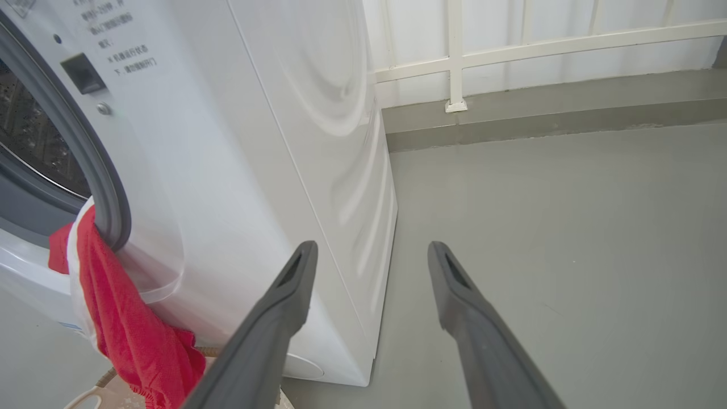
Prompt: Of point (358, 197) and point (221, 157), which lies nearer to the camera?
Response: Point (221, 157).

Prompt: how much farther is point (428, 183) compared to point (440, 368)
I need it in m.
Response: 0.384 meters.

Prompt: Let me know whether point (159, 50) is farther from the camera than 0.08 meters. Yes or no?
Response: Yes.

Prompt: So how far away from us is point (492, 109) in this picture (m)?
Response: 0.936 meters.

